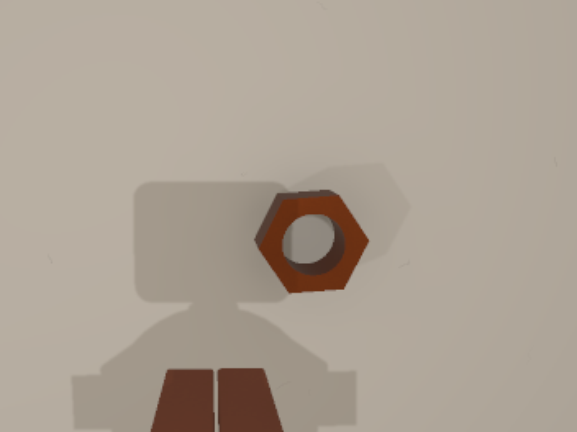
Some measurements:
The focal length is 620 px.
Measured point to point, the surface at x=38, y=313 and the nut @ x=331, y=262 are 10.7 cm apart.
The vector from the surface at x=38, y=364 to the surface at x=566, y=382 has a length of 19.6 cm.
The surface at x=240, y=198 lies at roughly 22.0 cm from the camera.
